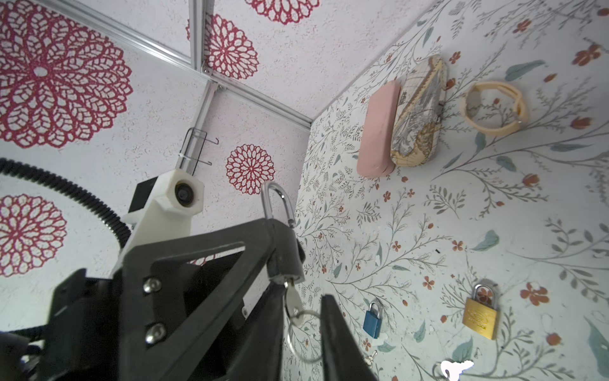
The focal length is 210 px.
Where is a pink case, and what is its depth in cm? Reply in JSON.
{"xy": [379, 129], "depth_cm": 37.3}
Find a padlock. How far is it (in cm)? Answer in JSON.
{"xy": [284, 260], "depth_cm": 10.8}
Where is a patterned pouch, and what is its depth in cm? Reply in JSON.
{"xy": [419, 111], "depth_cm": 29.9}
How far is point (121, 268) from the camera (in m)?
0.11
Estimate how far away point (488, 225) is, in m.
0.22
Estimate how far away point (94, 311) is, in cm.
9.7
